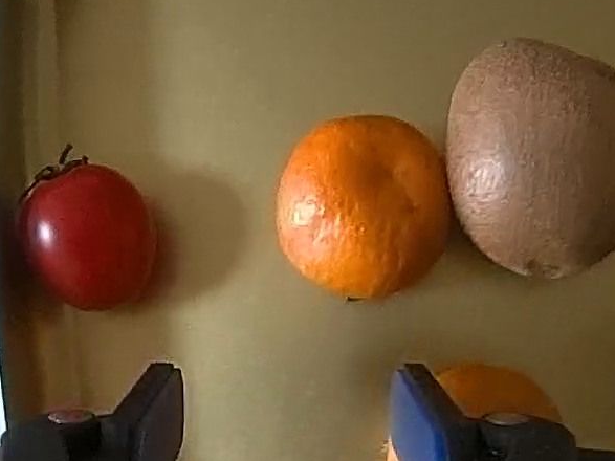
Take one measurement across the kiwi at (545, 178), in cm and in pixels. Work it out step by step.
True span ≈ 5.5 cm
Opposite edges: (545, 42), (545, 279)
Span in pixels = 279 − 42 = 237 px
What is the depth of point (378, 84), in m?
0.216
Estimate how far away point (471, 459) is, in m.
0.103
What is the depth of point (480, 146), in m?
0.168
